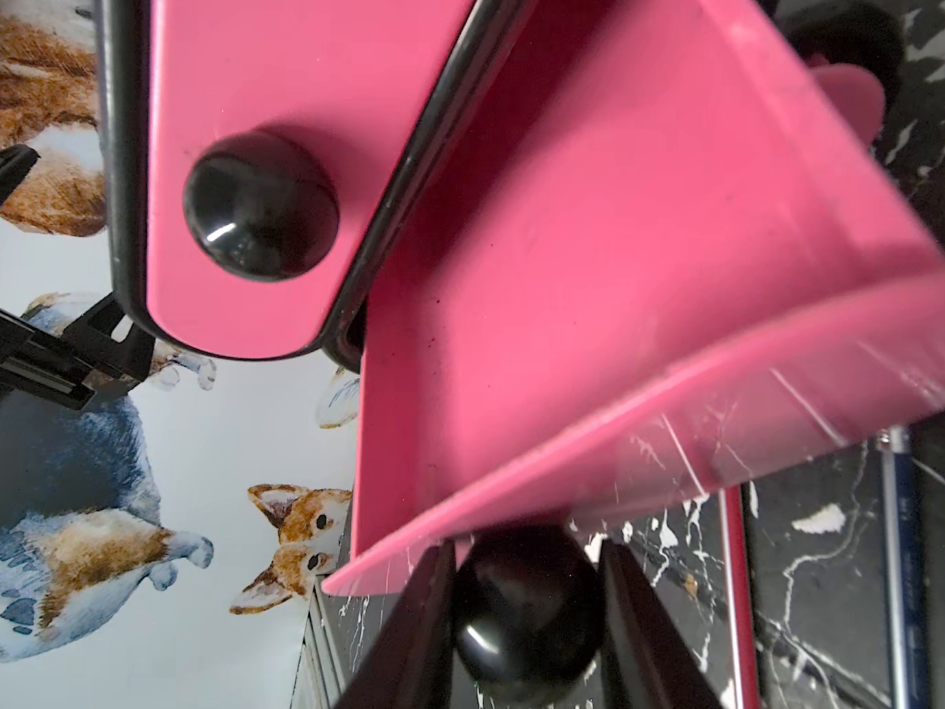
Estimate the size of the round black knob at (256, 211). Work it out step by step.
True span ~ 2.9 cm
Edge pixels: (211, 257), (311, 158)
Span in pixels = sqrt((311 - 211)**2 + (257 - 158)**2) = 141 px
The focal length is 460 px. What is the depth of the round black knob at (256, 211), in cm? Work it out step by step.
Depth = focal length * true span / span in pixels = 460 * 2.9 / 141 = 9.5 cm
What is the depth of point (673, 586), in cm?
17.2
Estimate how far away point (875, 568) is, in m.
0.123
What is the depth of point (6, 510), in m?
0.438
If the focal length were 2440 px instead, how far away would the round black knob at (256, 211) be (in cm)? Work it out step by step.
Depth = focal length * true span / span in pixels = 2440 * 2.9 / 141 = 50.2 cm
